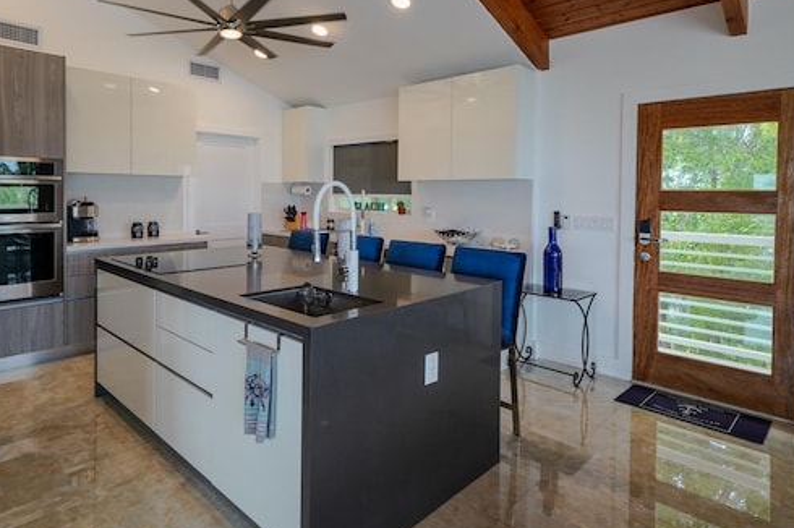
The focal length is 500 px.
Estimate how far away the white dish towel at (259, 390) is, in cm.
180.6
